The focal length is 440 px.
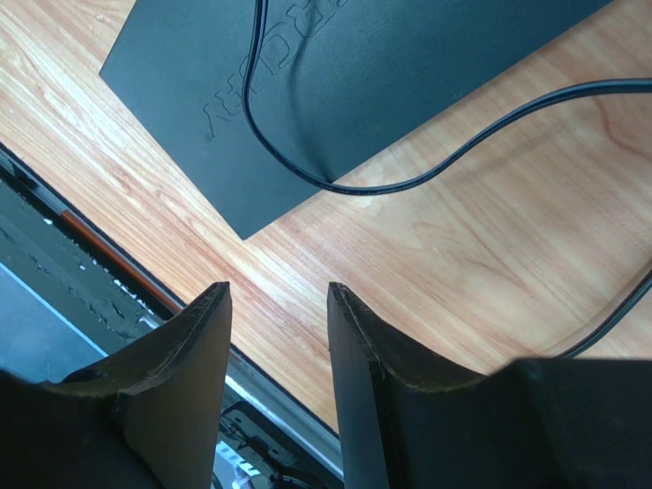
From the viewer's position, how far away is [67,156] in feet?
0.87

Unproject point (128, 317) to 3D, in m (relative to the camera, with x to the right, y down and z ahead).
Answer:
(-0.164, 0.061, 0.348)

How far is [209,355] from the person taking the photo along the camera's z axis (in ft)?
0.34

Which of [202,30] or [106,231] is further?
[106,231]

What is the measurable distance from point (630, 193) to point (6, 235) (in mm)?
424

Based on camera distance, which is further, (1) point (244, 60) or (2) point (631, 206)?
(1) point (244, 60)

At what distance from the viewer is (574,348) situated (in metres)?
0.20

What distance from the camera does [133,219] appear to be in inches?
10.80

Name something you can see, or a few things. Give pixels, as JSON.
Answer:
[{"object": "thin black cable", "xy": [249, 113]}]

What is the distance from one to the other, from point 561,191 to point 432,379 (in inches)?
4.81

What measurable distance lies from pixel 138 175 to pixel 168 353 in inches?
7.61

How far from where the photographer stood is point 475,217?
0.600ft

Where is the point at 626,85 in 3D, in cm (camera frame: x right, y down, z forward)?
(8.9, -4.7, 14.0)

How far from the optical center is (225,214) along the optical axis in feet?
0.78

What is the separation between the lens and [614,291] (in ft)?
0.59

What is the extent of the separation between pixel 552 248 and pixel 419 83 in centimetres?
8.2

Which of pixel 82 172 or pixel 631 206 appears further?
pixel 82 172

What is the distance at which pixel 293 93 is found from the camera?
0.18 metres
